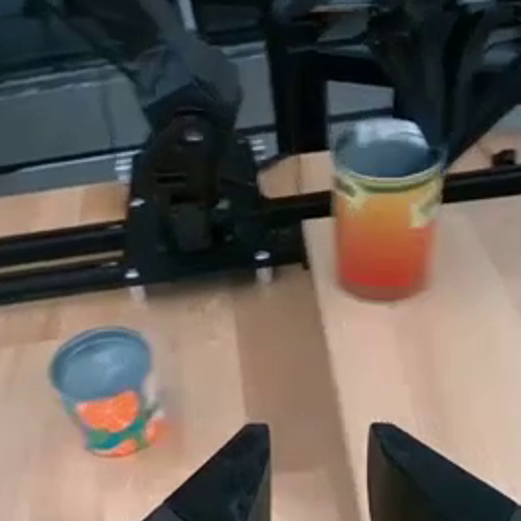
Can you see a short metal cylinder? Yep
